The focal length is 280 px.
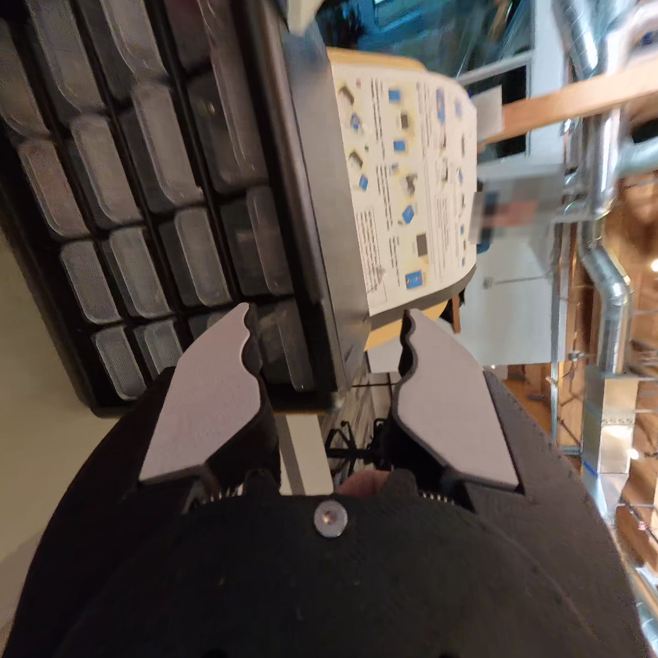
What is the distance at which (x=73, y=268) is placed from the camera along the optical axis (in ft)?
0.599

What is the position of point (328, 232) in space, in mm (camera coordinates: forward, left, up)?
(169, 1, 59)

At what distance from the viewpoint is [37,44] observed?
0.159 m

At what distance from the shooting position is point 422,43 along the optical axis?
154.82 inches

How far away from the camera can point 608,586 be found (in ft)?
0.149

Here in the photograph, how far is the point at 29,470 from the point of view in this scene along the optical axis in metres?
0.188

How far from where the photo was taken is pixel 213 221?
0.159 m

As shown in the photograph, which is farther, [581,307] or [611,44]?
[581,307]

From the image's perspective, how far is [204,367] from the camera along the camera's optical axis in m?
0.087

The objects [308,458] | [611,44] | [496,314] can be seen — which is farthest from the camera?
[496,314]

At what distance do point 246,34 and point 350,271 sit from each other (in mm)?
141

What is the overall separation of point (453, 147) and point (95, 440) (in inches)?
21.92

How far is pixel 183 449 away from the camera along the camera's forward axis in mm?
64

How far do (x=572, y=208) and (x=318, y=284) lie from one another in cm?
355.8

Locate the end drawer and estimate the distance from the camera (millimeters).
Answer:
[284, 341], 157 millimeters

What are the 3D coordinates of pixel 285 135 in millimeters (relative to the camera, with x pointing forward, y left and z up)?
(129, 20, 90)

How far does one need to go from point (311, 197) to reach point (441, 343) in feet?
0.326
